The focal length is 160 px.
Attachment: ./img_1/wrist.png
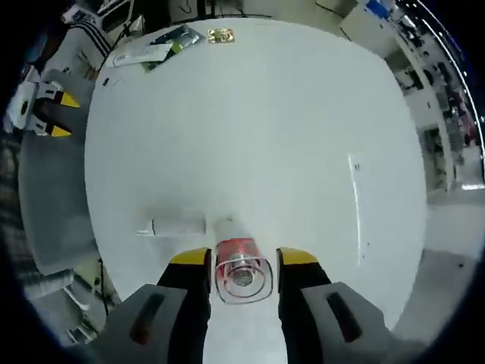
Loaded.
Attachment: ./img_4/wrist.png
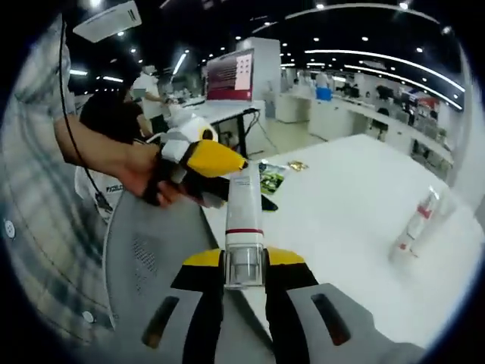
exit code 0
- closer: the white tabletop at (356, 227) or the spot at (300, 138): the white tabletop at (356, 227)
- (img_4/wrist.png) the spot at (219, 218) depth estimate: 362mm
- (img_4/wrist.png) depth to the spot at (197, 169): 143mm
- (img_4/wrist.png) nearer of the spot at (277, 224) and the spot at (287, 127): the spot at (277, 224)
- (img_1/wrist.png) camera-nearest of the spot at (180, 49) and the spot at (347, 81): the spot at (180, 49)
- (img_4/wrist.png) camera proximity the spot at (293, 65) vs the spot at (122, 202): the spot at (122, 202)
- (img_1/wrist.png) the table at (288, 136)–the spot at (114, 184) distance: 346mm
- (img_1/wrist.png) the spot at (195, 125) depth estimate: 263mm
